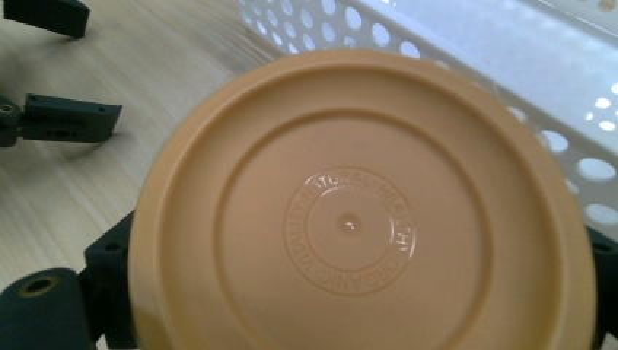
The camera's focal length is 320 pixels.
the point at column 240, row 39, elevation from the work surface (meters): 0.000
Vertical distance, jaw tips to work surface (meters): 0.045
